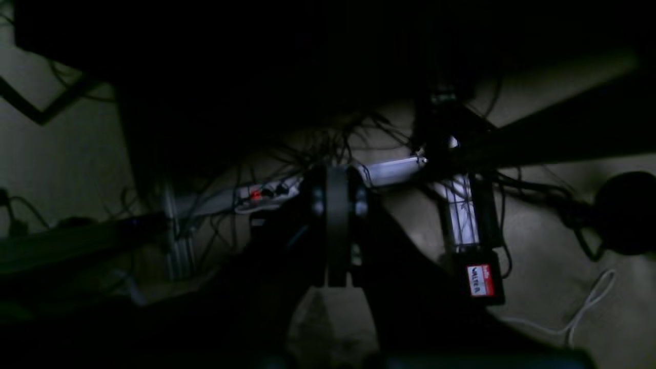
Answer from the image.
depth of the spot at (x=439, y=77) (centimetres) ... 39
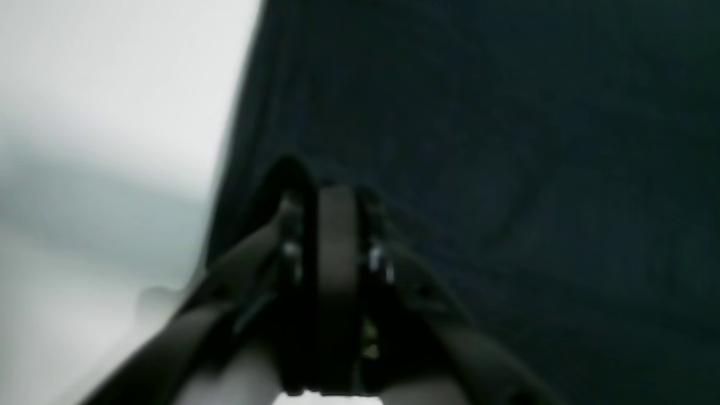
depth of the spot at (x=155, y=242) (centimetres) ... 20
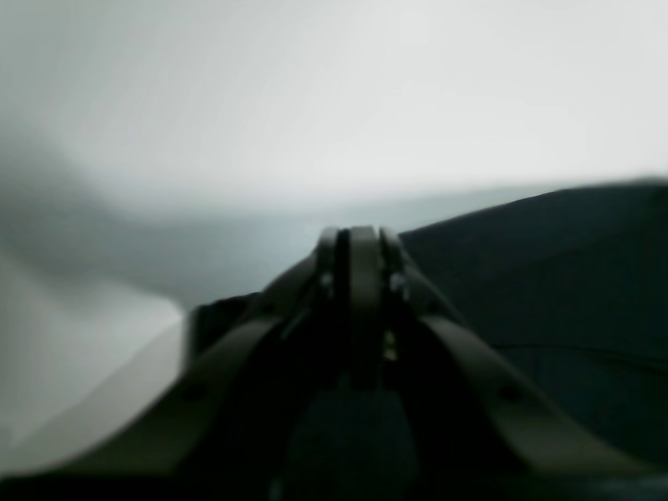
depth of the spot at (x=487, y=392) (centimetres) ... 6
